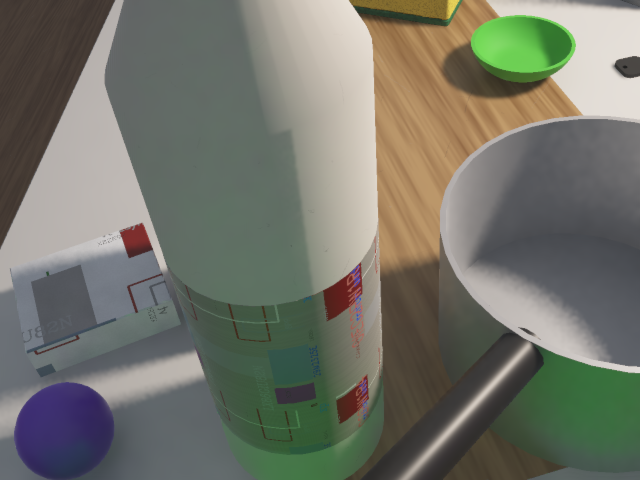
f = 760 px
For this image, determine the depth of the point at <573, 335>. Measure in mm. A rough figure will do. 435
Let me know the depth of the box located at <91, 299>. Measure in mm. A rough figure will do. 454
Say the depth of the ball located at <64, 431>. Measure in mm. A rough figure will do. 373
Tell me the distance between the ball located at <64, 431> and the point at <573, 335>. Measure in mm. A rough figure will do. 281
